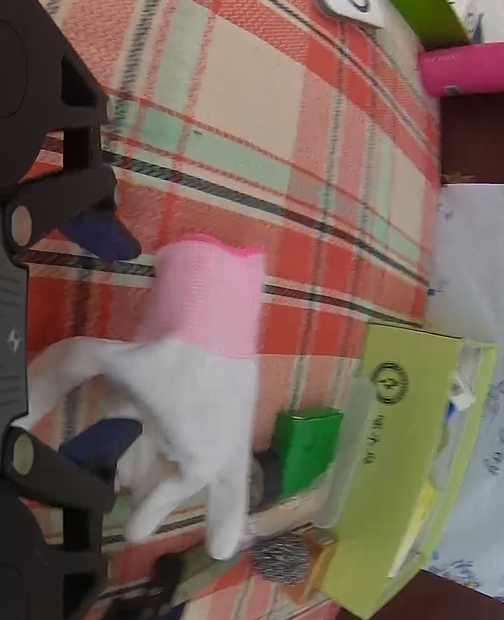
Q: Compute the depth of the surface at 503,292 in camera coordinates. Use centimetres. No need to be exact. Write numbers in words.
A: thirty-seven centimetres
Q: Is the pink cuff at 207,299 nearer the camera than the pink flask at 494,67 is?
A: yes
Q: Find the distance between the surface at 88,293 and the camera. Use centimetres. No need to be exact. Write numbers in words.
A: seventeen centimetres
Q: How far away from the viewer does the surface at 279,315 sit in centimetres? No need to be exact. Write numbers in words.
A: twenty-five centimetres
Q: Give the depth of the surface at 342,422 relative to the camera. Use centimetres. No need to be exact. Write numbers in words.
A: thirty-two centimetres
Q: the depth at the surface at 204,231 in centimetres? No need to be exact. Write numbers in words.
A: twenty-one centimetres
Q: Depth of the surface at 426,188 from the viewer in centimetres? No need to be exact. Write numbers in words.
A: thirty-nine centimetres
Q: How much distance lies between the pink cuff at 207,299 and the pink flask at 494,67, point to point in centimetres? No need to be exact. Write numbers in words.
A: forty-four centimetres
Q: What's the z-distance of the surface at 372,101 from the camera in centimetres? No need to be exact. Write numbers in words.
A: thirty centimetres
